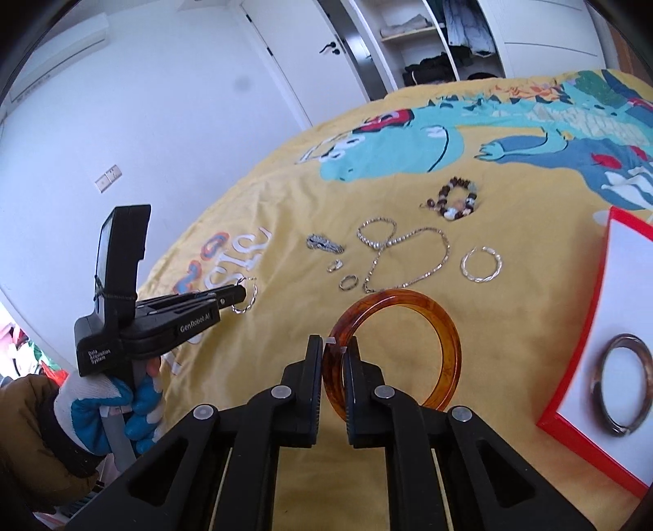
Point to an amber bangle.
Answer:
[444, 326]

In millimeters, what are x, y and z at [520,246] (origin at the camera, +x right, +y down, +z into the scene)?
(179, -31, 190)

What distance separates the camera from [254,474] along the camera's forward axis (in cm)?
4.1

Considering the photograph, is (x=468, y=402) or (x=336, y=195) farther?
(x=336, y=195)

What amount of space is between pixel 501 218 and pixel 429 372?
18.3cm

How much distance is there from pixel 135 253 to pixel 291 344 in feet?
0.539

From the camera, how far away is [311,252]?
0.332 m

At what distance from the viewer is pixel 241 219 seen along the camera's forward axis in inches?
20.84

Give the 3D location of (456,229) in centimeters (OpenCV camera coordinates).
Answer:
(13.3, -5.2, 24.4)

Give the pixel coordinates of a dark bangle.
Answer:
[600,380]

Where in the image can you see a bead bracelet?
(442, 194)

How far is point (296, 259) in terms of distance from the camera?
335 mm

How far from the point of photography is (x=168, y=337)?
13.2 centimetres

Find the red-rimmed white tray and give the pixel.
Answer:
(603, 294)

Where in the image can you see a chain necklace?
(447, 246)

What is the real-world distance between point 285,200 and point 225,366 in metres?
0.348

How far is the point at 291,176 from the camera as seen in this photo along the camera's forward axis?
1.925 ft

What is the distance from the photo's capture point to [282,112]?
194.9cm

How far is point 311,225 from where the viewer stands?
37.8cm

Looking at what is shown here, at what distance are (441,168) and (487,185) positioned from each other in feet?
0.303

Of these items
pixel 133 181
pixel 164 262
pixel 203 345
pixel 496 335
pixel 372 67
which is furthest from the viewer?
pixel 372 67
